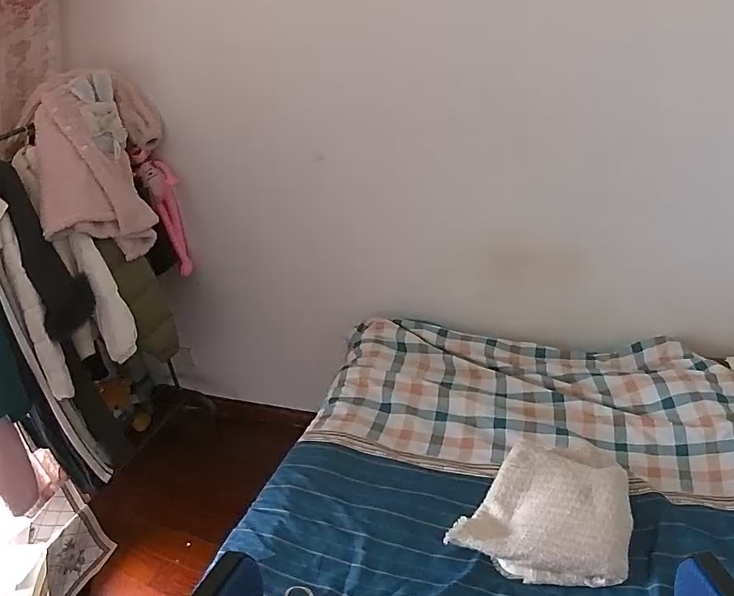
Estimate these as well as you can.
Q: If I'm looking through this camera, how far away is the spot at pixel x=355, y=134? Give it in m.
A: 1.34 m
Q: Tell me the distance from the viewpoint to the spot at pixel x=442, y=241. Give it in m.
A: 1.39 m
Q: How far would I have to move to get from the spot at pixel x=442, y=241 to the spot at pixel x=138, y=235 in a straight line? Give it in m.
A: 0.87 m
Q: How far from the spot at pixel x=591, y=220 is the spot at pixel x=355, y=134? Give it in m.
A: 0.66 m
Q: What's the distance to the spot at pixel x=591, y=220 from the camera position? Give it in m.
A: 1.20 m
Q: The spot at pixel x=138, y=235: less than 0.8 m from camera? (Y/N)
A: N
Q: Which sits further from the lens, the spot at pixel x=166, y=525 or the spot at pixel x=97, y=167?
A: the spot at pixel x=166, y=525
